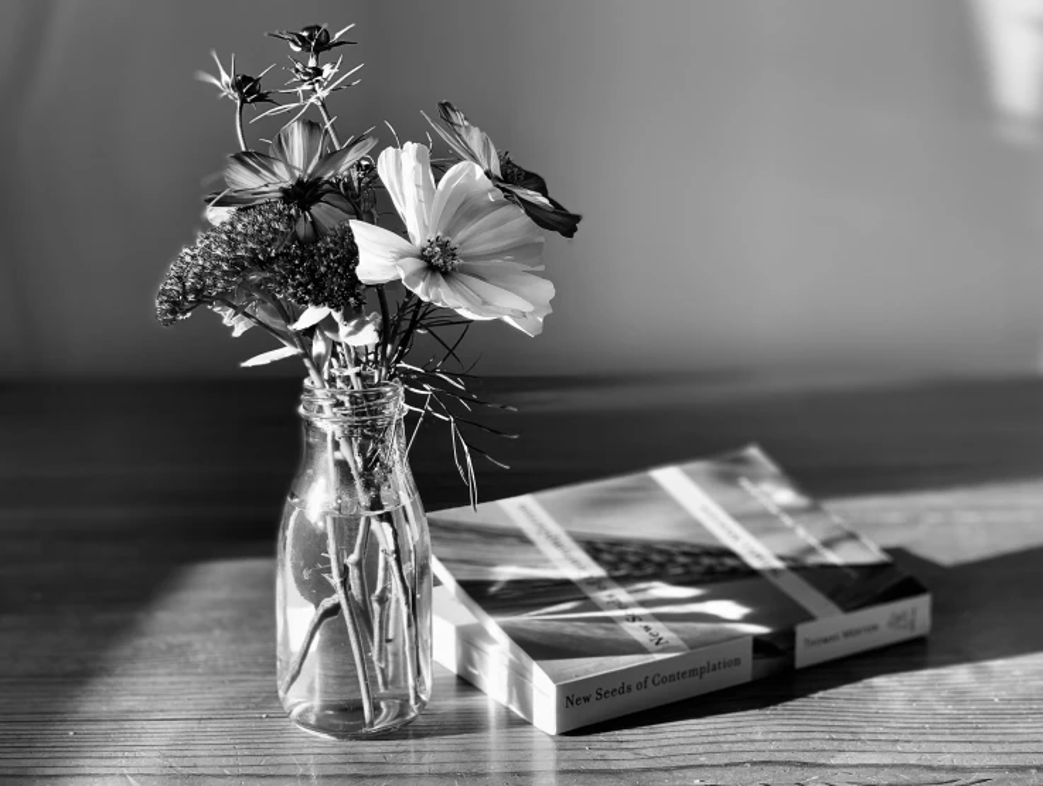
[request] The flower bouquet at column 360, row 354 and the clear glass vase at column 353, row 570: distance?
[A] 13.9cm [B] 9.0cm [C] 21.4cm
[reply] B
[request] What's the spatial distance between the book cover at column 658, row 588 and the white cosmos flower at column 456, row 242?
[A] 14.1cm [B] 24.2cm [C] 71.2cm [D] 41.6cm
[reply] B
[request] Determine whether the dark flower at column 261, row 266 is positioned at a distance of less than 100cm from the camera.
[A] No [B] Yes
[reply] B
